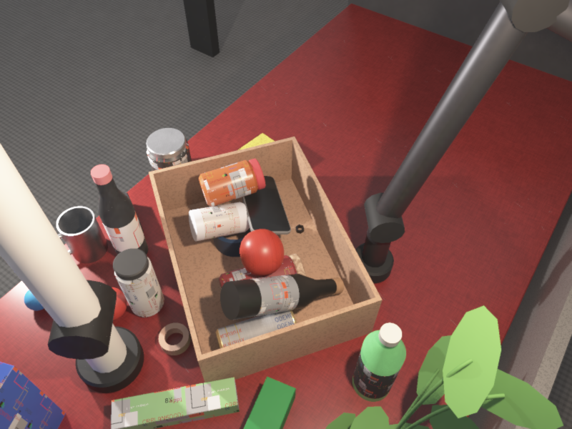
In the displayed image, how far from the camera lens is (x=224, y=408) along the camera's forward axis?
2.571 feet

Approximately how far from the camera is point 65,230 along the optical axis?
0.959 metres

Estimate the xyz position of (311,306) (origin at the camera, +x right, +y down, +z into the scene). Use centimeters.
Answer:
(4.7, 16.9, 92.5)

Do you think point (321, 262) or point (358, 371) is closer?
point (358, 371)

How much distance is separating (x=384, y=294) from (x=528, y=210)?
1.274 ft

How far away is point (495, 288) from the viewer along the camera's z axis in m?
0.954

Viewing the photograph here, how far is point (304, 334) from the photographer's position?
2.626 ft

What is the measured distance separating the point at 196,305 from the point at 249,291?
0.186m

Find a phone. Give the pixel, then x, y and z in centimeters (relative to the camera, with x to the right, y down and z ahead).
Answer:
(267, 209), at (-3.6, -0.9, 95.6)

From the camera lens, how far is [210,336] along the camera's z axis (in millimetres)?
887

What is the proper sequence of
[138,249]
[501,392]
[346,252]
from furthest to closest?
[346,252]
[138,249]
[501,392]

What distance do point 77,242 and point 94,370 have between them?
0.241 metres

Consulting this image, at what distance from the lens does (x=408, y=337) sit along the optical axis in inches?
35.11

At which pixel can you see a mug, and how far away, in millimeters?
[84, 242], 931 millimeters

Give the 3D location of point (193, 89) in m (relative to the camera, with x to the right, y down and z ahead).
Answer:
(-0.490, -0.664, 2.665)

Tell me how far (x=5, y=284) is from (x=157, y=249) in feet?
4.089

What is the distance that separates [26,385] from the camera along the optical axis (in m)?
0.684

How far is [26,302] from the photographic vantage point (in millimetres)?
891

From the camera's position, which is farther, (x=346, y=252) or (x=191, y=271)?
(x=191, y=271)
